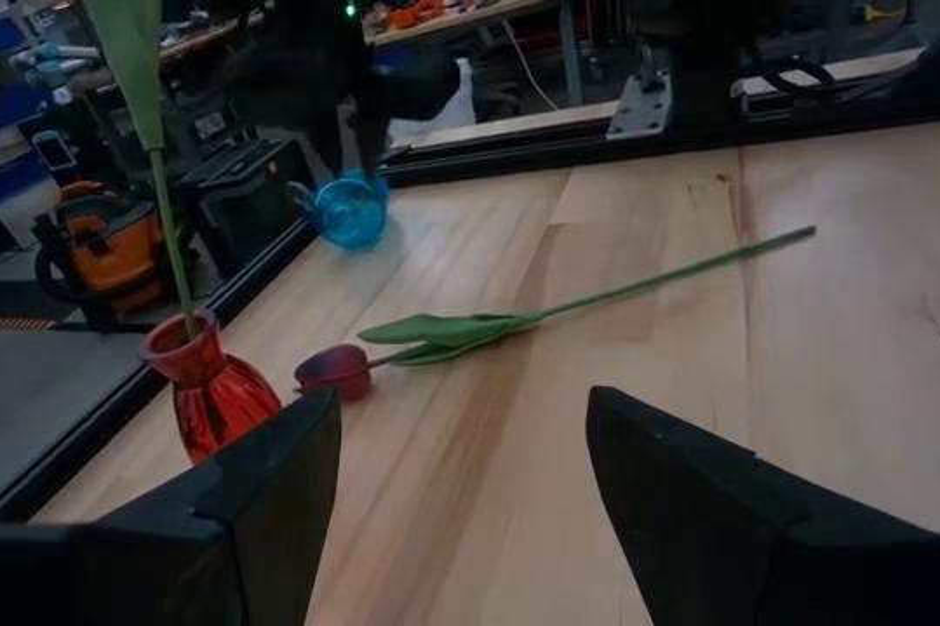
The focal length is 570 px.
1. Does a tool sliding straight from the long stem seen at <803, 233> to the red vase seen at <227, 400> move toward the image's left edge?
yes
2. If arms enter from the left and right edges of the photo and the nearer arm always does the grasp, should the left arm take the red vase seen at <227, 400>?
yes
3. Gust hitting the long stem seen at <803, 233> on its outward-facing side: would it move right or left in the photo?
left
